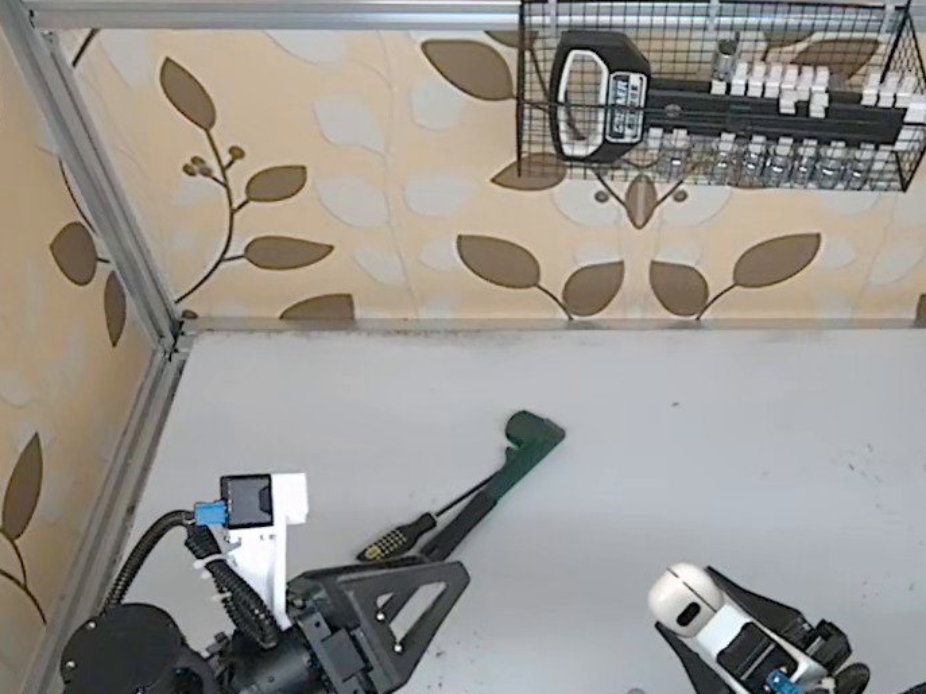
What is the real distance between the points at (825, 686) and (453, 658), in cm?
49.0
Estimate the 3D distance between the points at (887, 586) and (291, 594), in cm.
62.6
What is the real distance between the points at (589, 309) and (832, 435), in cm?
34.1
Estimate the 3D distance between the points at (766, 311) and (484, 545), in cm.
47.0
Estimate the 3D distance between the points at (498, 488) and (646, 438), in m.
0.18
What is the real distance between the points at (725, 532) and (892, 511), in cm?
18.1
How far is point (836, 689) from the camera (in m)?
0.54
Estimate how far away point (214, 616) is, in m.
0.57
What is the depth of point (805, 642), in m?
0.61
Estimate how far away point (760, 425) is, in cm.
114.5
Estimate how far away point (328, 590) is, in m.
0.59
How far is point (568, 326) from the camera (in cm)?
126.5
